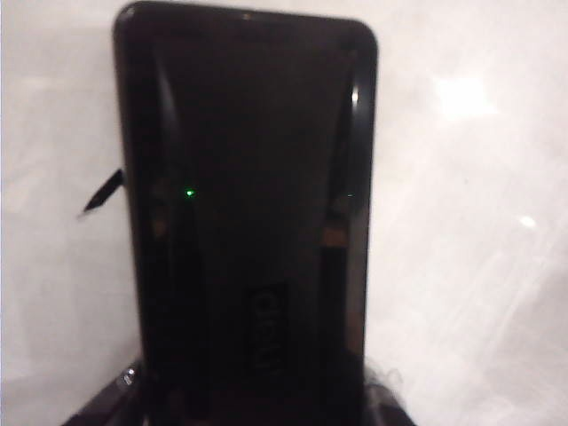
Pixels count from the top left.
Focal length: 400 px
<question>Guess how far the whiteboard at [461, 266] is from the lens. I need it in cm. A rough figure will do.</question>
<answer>14 centimeters.</answer>
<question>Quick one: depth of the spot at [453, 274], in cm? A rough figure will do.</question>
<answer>14 centimeters.</answer>
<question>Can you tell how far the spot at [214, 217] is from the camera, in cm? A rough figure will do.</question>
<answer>8 centimeters.</answer>
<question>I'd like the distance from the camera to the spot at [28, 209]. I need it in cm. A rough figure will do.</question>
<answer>9 centimeters.</answer>
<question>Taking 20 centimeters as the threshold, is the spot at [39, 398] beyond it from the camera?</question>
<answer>No.</answer>
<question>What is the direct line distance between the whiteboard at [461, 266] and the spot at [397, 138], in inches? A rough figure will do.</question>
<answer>2 inches.</answer>
